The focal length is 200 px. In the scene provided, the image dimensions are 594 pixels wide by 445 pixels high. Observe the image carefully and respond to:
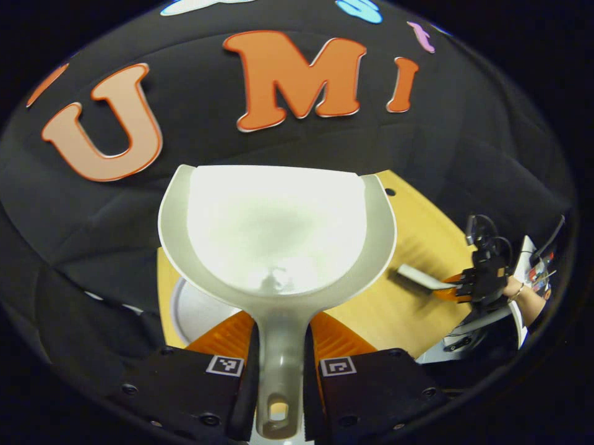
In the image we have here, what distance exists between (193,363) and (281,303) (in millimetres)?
88

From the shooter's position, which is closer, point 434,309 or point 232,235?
point 232,235

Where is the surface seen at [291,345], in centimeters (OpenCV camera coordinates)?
(-0.1, 8.0, 9.3)

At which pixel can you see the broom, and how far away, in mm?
(420, 278), 364 mm

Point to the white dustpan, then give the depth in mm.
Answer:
(278,228), 184 mm

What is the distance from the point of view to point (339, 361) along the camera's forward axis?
66 millimetres

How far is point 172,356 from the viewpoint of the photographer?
0.06 m

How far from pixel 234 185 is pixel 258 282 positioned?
108 mm

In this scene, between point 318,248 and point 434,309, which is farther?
point 434,309

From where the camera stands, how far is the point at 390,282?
0.42 metres

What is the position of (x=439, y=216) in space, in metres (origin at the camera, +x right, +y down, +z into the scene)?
(0.500, -0.026, 0.560)

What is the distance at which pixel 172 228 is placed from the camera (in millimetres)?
142

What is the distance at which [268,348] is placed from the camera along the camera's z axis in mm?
90

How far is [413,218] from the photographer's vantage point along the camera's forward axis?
1.846 feet

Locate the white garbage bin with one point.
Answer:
[188,309]

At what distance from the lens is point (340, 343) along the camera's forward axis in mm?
87

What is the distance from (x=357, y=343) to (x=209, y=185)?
19.3cm

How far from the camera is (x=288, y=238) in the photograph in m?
0.18

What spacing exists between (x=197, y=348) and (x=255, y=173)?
0.574 ft

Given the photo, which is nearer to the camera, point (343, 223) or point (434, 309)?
point (343, 223)
